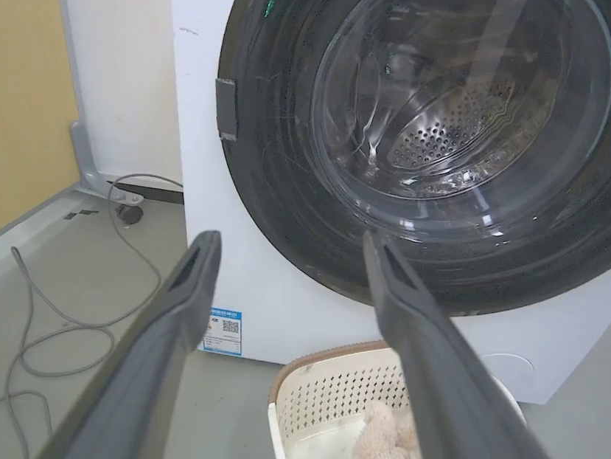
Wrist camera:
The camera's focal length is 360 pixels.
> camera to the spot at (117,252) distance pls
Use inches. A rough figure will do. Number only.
35
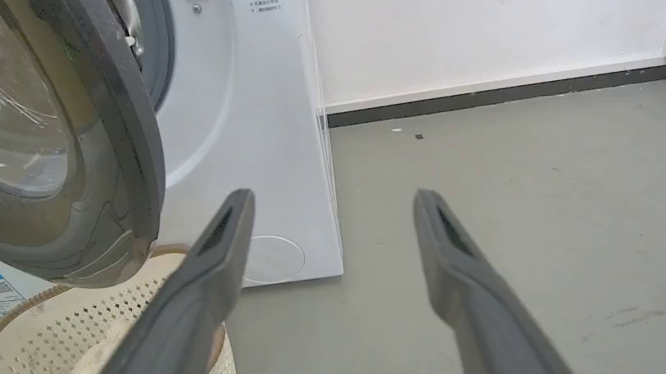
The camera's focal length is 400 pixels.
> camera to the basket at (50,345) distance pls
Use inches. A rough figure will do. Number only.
22
